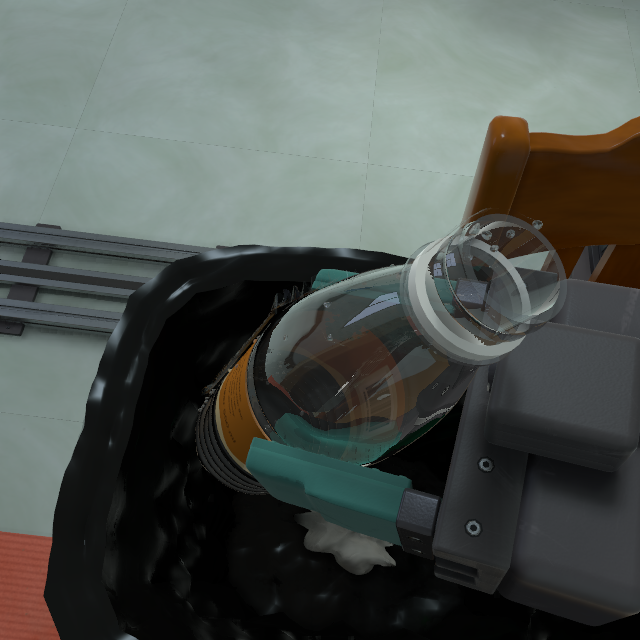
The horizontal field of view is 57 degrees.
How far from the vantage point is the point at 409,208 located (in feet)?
5.092

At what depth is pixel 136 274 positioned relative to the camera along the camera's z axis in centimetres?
142.0

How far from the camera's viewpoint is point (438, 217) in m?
1.544

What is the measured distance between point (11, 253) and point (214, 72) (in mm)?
778

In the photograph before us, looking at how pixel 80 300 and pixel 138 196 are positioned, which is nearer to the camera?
pixel 80 300

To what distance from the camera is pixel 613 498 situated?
0.507ft

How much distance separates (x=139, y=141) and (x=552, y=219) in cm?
134.5

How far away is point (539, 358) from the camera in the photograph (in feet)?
0.511

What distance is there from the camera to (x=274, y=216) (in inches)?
59.75

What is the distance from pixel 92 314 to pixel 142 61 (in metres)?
0.859

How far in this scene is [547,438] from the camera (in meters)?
0.150

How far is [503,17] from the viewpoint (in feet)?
6.297

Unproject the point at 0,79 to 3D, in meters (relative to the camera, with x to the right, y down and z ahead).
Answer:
(-0.907, -0.683, 1.681)

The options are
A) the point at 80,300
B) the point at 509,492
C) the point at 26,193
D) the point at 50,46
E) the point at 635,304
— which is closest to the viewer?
the point at 509,492

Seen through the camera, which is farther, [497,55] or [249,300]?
[497,55]

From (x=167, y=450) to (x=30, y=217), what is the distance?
139.3 cm

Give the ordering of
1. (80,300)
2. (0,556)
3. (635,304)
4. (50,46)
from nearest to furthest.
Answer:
(635,304), (0,556), (80,300), (50,46)

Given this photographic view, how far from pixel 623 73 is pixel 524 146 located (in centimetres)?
170.7

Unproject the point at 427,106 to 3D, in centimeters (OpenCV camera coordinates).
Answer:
(31.3, -62.1, 172.2)

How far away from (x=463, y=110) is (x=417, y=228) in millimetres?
454

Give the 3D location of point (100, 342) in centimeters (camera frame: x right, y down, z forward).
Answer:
(-49.5, 5.1, 133.6)

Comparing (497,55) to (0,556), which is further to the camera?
(497,55)

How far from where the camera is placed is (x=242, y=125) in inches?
65.01
